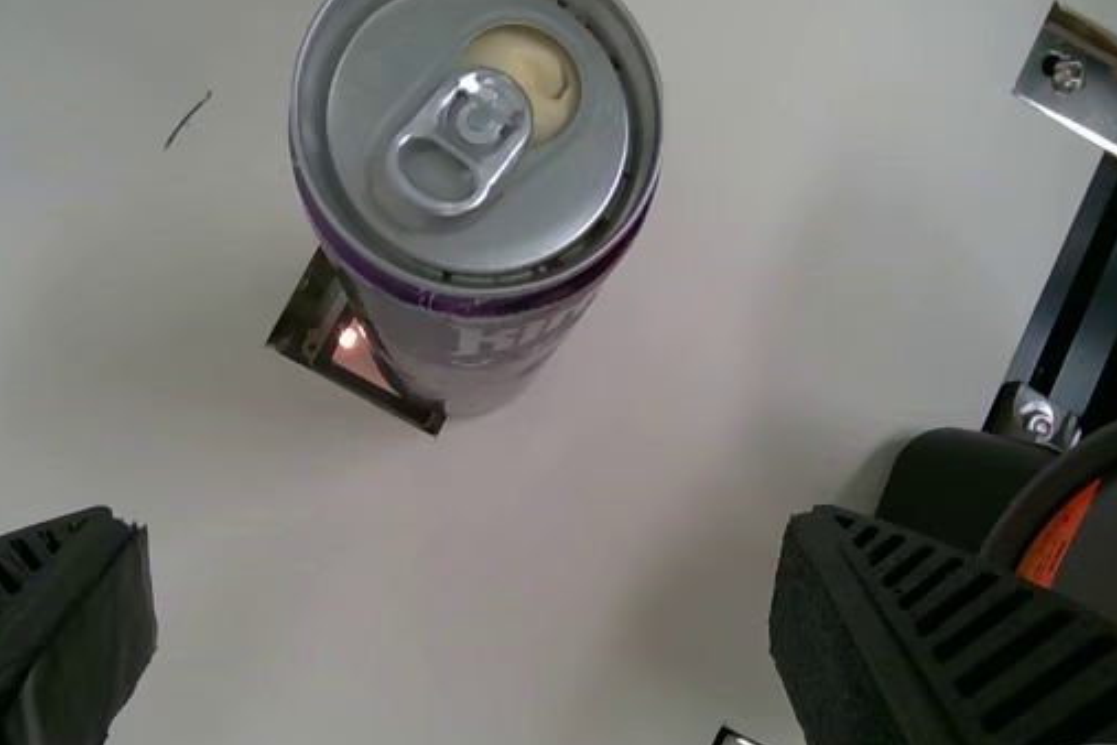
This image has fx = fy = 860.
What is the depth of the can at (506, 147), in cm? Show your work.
True size ≈ 5.7 cm
Endpoints: (318, 237), (657, 77)
Size in the image = √((657 − 318)² + (237 − 77)²) = 375 px
Depth = focal length × true size ÷ size in the image = 860 × 5.7 ÷ 375 = 13.1 cm
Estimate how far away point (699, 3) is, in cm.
28.7
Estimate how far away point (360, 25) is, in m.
0.127
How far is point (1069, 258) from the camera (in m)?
0.299
